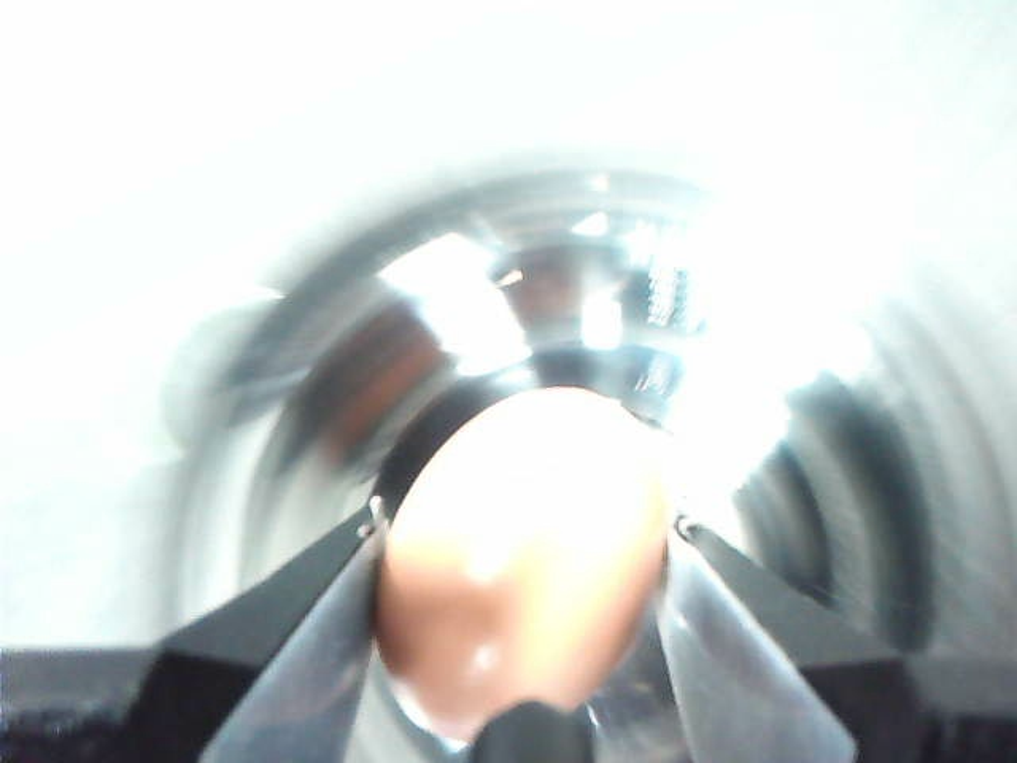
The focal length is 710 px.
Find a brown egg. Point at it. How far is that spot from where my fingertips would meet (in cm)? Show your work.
Where the fingertips would meet: pixel (520, 517), depth ≈ 13.4 cm
Brown egg: pixel (525, 552), depth ≈ 10.9 cm
Ahead = object depth − fingertip depth = 10.9 − 13.4 = -2.5 cm
Right of the fingertips ≈ 0.1 cm
Down from the fingertips ≈ 0.0 cm
Total distance = √(ahead² + right² + down²) = √((-2.5)² + 0.1² + 0.0²) = 2.5 cm
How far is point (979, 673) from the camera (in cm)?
6.0
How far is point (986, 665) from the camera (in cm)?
6.1
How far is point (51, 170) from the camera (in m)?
0.430
